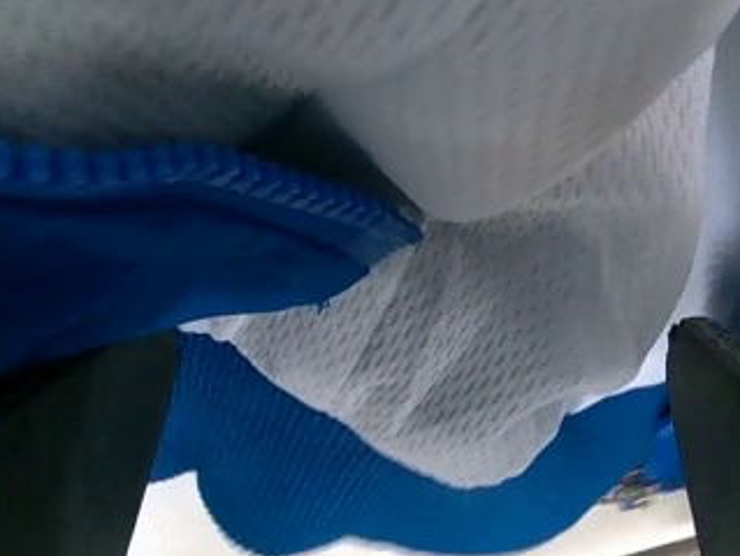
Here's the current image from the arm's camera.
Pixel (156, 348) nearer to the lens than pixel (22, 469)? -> Nope.
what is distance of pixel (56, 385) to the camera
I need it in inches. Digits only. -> 4.4
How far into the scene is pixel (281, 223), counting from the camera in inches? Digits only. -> 4.3
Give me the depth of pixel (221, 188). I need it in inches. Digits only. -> 3.9
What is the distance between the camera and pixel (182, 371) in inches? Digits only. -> 6.2
